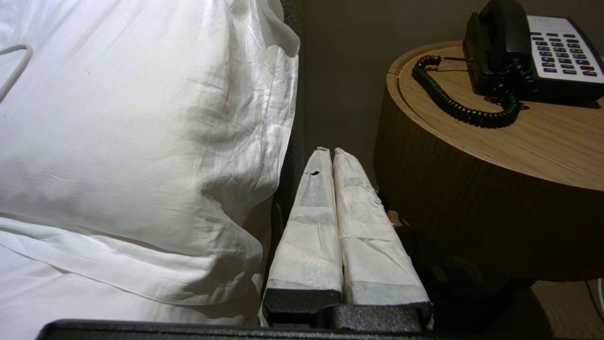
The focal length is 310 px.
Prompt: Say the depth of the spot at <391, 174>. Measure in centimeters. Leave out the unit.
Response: 44.5

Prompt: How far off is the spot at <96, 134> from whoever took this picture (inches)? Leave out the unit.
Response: 9.8

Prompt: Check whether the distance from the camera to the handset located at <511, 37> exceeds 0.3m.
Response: yes

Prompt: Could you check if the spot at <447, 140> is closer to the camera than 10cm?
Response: no

